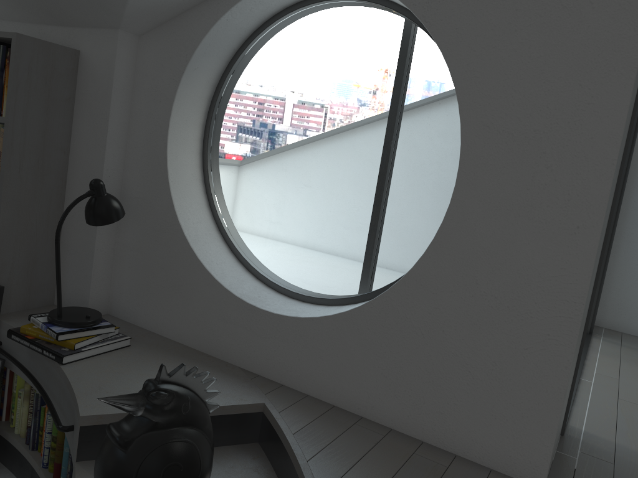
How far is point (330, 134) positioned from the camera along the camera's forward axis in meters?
22.6

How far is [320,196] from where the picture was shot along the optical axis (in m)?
22.9

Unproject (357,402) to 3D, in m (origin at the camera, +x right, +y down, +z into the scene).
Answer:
(0.16, 0.74, 2.27)

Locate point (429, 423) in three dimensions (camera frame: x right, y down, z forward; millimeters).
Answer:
(425, 774, 2123)

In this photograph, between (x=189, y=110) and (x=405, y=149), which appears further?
(x=405, y=149)

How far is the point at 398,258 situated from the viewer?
3914 cm

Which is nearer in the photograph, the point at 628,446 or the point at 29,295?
the point at 628,446

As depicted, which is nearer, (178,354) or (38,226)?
(178,354)

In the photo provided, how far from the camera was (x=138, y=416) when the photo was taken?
4.92 feet

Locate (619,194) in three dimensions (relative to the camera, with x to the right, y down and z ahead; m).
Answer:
(2.20, -0.20, 4.04)

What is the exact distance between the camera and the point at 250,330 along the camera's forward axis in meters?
2.53

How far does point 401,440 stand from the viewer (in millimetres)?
2113

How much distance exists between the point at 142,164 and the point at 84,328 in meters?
0.87

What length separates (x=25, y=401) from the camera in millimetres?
2610

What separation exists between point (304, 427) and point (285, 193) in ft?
68.8

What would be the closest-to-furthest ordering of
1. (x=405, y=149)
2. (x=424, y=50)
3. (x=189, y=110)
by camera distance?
(x=189, y=110) → (x=405, y=149) → (x=424, y=50)

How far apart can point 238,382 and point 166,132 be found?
1262mm

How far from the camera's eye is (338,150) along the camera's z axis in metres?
22.7

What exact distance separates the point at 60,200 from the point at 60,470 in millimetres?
1331

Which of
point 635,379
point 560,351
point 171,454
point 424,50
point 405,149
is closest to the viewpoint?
point 171,454

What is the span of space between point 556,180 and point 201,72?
69.5 inches

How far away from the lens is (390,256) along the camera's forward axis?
1545 inches

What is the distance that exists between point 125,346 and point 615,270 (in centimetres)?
381
